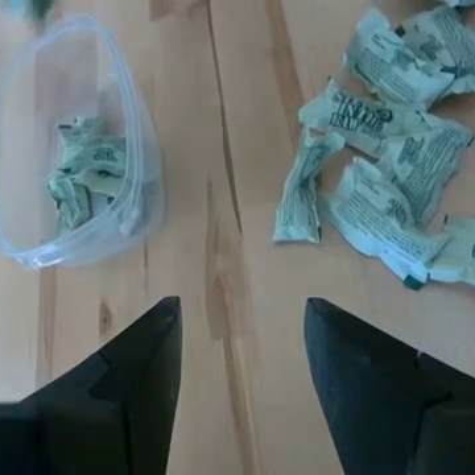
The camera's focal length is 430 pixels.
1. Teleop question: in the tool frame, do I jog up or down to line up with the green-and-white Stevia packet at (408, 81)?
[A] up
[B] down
A
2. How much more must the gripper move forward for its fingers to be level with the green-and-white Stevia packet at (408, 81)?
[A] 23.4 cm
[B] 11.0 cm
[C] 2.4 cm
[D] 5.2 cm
B
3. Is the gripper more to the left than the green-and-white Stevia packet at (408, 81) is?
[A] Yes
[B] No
A
